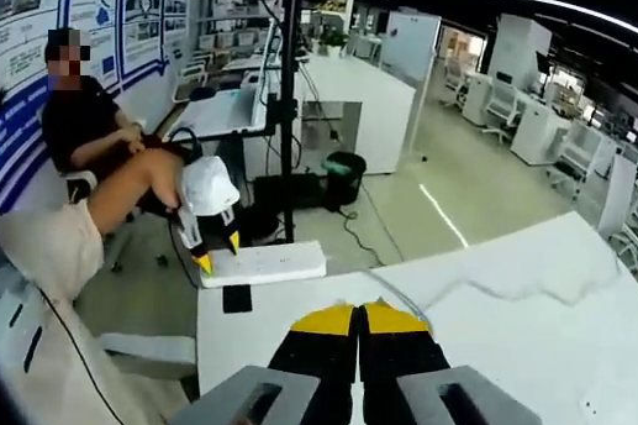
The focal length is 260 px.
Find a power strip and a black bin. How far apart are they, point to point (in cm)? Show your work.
Power strip: pixel (269, 263), depth ≈ 41.9 cm
Black bin: pixel (347, 167), depth ≈ 161.7 cm
Offset across the image ≈ 26.8 cm
Depth offset = 161.7 - 41.9 = 119.8 cm
Distance = sqrt(offset across the image^2 + depth offset^2) = sqrt(26.8^2 + 119.8^2) = 122.8 cm
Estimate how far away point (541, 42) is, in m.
3.833
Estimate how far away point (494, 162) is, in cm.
279.3
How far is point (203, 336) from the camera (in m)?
0.291
